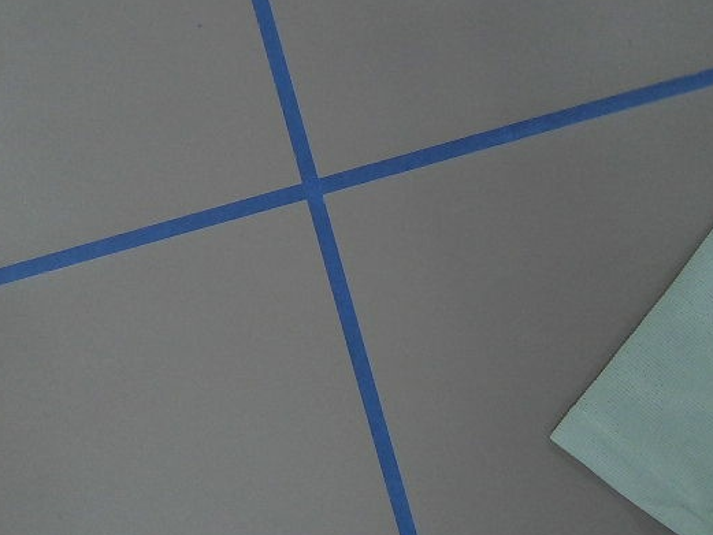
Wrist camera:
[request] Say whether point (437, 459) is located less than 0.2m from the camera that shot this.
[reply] No.
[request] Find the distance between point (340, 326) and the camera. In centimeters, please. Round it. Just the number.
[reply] 38
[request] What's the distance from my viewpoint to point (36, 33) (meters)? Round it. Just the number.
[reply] 0.38
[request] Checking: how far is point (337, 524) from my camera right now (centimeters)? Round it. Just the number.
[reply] 37
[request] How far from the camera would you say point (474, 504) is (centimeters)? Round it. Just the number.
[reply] 37
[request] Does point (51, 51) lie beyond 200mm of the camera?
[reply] Yes.
